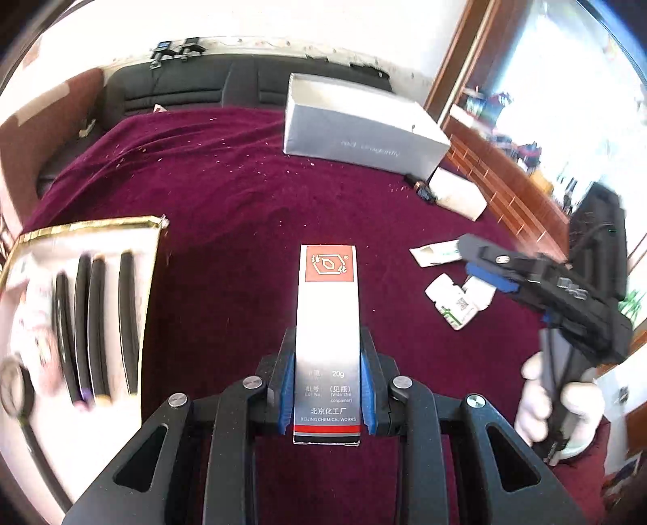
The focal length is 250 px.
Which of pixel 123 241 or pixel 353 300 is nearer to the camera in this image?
pixel 353 300

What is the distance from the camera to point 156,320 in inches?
6.49

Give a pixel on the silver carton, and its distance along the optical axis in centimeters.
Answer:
(326, 323), 9.7 centimeters

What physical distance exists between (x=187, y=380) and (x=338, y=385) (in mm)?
126

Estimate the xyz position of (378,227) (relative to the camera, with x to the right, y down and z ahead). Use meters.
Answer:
(0.068, -0.059, 0.305)

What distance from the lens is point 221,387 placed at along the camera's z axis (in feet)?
0.504

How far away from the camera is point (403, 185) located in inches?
15.66

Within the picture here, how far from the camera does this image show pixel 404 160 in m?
0.386

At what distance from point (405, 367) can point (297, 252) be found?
15.0cm

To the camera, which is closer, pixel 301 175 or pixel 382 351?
pixel 382 351

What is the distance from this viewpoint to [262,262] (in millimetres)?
230

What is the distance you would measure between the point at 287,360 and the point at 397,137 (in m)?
0.380

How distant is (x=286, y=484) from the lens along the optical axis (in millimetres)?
121

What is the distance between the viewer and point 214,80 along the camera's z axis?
2.892 ft

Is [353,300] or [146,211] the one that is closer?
[353,300]

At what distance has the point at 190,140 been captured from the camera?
339 millimetres

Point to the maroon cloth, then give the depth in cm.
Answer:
(227, 210), 25.9 cm

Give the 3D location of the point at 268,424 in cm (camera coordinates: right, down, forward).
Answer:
(-1.6, 4.4, 6.2)

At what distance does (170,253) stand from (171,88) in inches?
50.61

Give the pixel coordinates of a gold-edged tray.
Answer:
(85, 226)
